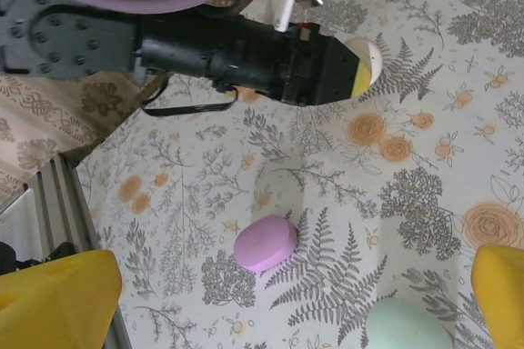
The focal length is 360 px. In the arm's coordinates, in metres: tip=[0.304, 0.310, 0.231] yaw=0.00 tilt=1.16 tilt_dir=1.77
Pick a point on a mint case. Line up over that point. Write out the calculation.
Mint case: at (407, 324)
Where the gripper would land: below the image
Error right in the image ≈ -0.003 m
Error up in the image ≈ 0.017 m
Image right, in the arm's axes = (cos(yaw), sin(yaw)) = (cos(0.00), sin(0.00)) = (1.000, 0.000)
Image up, in the arm's axes = (-sin(yaw), cos(yaw)) = (0.000, 1.000)
Move = error right * image right + error up * image up = -0.003 * (1.000, 0.000) + 0.017 * (0.000, 1.000) = (-0.003, 0.017) m
Target = tip + move = (0.304, 0.310) + (-0.003, 0.017) = (0.301, 0.327) m
Length of the move = sqrt((-0.003)^2 + 0.017^2) = 0.017 m
Lined up before moving (within 0.02 m)? 0.017 < 0.02, so yes
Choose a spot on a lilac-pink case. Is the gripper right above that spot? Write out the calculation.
Lilac-pink case: at (266, 243)
Where the gripper would land: below the image
Error right in the image ≈ -0.112 m
Error up in the image ≈ 0.091 m
Image right, in the arm's axes = (cos(yaw), sin(yaw)) = (cos(0.00), sin(0.00)) = (1.000, 0.000)
Image up, in the arm's axes = (-sin(yaw), cos(yaw)) = (0.000, 1.000)
Move = error right * image right + error up * image up = -0.112 * (1.000, 0.000) + 0.091 * (0.000, 1.000) = (-0.112, 0.091) m
Target = tip + move = (0.304, 0.310) + (-0.112, 0.091) = (0.192, 0.401) m
Length of the move = sqrt((-0.112)^2 + 0.091^2) = 0.144 m
Lined up (within 0.02 m)? 0.144 >= 0.02, so no
